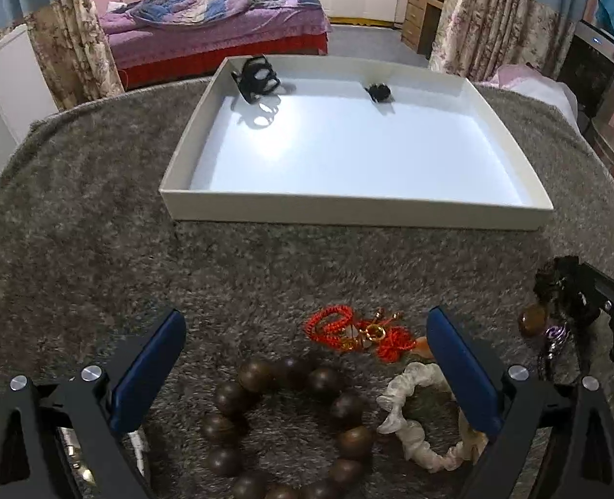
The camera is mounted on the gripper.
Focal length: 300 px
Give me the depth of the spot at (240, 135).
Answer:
The spot at (240, 135) lies at roughly 29.7 cm from the camera.
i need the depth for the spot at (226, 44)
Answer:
In camera coordinates, the spot at (226, 44) has a depth of 173.1 cm.
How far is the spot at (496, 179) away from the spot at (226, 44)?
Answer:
The straight-line distance between the spot at (496, 179) and the spot at (226, 44) is 215.1 cm.
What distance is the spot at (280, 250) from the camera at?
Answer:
The spot at (280, 250) sits 22.9 cm from the camera.
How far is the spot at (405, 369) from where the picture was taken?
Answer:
From the viewpoint of this photo, the spot at (405, 369) is 18.1 cm away.
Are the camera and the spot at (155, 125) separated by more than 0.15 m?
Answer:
Yes.
